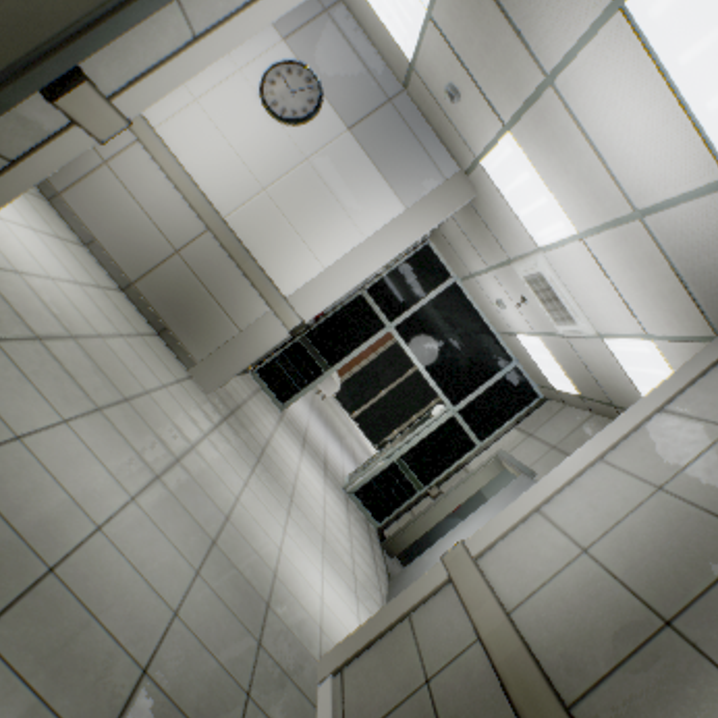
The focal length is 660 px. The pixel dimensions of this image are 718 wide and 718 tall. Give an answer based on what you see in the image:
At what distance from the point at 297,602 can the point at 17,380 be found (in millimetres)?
2287

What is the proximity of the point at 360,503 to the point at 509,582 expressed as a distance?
6767mm

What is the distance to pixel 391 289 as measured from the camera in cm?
992

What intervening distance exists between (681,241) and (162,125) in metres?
4.79

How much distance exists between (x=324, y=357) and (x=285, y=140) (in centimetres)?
400

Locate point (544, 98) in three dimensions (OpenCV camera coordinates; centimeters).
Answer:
(122, -167, 418)

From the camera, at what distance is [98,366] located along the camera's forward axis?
14.7 ft

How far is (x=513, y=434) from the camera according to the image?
9.57 metres

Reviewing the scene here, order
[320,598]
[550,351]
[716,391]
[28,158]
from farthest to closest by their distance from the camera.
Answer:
[550,351] → [320,598] → [716,391] → [28,158]

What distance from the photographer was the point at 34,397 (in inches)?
133

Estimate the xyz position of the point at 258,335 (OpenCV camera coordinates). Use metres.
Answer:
(-0.91, -0.22, 6.56)

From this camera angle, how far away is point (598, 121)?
378 centimetres

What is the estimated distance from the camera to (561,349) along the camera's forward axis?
24.8 feet

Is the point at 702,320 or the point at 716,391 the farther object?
the point at 702,320

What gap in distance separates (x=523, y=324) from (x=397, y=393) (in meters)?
15.1

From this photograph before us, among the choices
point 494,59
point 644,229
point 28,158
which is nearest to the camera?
point 28,158

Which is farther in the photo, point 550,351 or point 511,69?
point 550,351

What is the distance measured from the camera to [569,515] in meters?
3.51

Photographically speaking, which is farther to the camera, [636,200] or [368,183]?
[368,183]

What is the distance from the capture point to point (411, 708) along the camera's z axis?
3001 mm

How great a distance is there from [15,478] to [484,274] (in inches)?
259

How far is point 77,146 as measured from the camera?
3.35m

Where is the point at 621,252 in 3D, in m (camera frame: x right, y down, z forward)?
(1.91, -0.77, 4.58)
